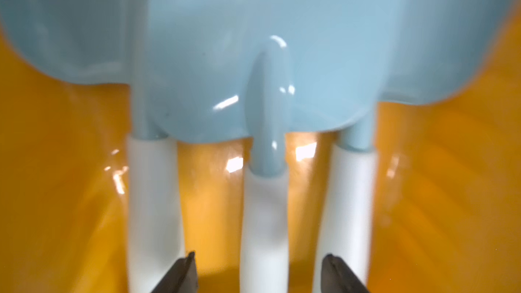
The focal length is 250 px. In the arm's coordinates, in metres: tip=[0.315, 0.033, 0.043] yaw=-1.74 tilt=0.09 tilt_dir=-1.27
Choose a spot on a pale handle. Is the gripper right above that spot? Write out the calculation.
Pale handle: at (346, 219)
Where the gripper would land: (253, 261)
Error right in the picture: about 0.037 m
Error up in the picture: about 0.017 m
Picture right, in the arm's axes = (cos(yaw), sin(yaw)) = (cos(-1.74), sin(-1.74)) = (-0.168, -0.986)
Picture up, in the arm's axes = (-sin(yaw), cos(yaw)) = (0.986, -0.168)
Move = error right * picture right + error up * picture up = 0.037 * (-0.168, -0.986) + 0.017 * (0.986, -0.168) = (0.011, -0.039) m
New position = tip + move = (0.315, 0.033) + (0.011, -0.039) = (0.326, -0.006) m
Distance to move = sqrt(0.011^2 + (-0.039)^2) = 0.041 m
Lined up (within 0.02 m)? 0.041 >= 0.02, so no
